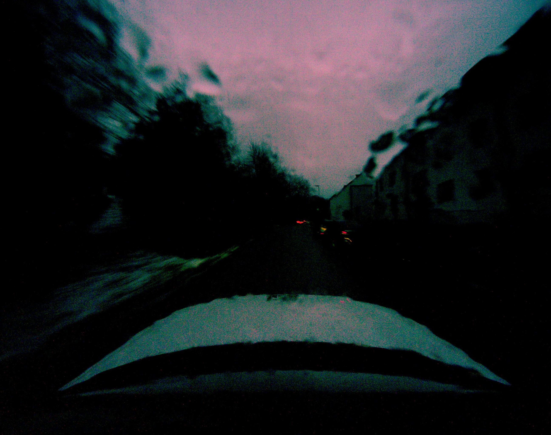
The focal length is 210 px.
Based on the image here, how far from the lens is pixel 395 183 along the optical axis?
856 inches

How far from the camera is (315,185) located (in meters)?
38.0

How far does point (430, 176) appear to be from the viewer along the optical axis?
16250mm

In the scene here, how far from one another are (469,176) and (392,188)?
9.88 meters

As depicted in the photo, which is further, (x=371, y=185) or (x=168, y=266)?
(x=371, y=185)

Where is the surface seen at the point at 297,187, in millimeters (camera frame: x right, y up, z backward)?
(2307, 3636, -26463)

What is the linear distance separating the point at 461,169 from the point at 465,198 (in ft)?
6.16

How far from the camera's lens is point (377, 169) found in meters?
26.3

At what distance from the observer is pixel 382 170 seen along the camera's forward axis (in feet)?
81.6

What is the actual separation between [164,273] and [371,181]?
134ft

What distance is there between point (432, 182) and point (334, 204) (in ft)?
81.7

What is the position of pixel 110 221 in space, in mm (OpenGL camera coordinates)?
(-9963, -281, -12126)

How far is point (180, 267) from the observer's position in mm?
5714

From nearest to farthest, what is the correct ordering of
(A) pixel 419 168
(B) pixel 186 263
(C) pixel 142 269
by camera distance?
1. (C) pixel 142 269
2. (B) pixel 186 263
3. (A) pixel 419 168

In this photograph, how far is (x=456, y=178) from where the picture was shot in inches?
537

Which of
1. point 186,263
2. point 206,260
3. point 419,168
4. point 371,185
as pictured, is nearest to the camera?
point 186,263

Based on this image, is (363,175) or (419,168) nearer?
(419,168)

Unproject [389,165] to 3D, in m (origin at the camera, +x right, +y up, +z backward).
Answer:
(12.28, 5.52, -22.96)

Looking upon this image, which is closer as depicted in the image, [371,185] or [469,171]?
[469,171]

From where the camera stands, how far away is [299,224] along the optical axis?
66.8m

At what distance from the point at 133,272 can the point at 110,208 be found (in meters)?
13.4

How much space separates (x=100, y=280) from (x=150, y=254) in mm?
2113

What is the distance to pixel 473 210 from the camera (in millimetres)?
12490
